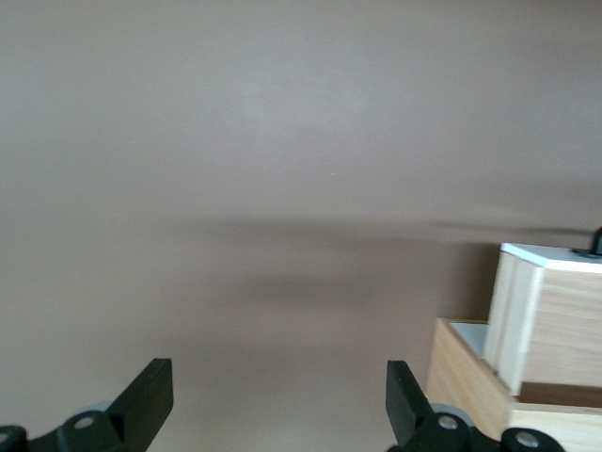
Query: Can you tell me whether the drawer at (550, 314) or the spot at (38, 41) is closer to the camera?
Result: the drawer at (550, 314)
Query: Would the spot at (410, 412) be more than 5.4 centimetres from the camera in this shot? Reply YES or NO.
Result: YES
Query: How much distance separates the camera from the spot at (449, 85)? Round it. Say it as you would aloud.
Result: forty-seven centimetres
Query: If I'm looking through this camera, how far away is the spot at (258, 104)? Round it. Say it as you would aloud.
Result: forty-eight centimetres
Query: Guess how far the spot at (248, 278) is from the lens. Round it. Say it as you would aloud.
Result: fifty-three centimetres
Query: How far does the camera sit from the spot at (68, 220)? Round it. Say it as you would aloud.
Result: fifty-one centimetres
